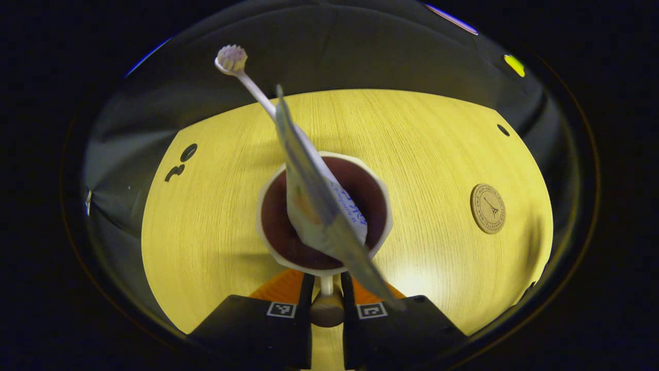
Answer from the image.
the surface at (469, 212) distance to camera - 7 in
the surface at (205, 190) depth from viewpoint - 9 in
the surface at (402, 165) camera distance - 8 in
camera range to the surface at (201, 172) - 9 in
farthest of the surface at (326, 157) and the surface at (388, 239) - The surface at (388, 239)
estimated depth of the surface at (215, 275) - 6 in
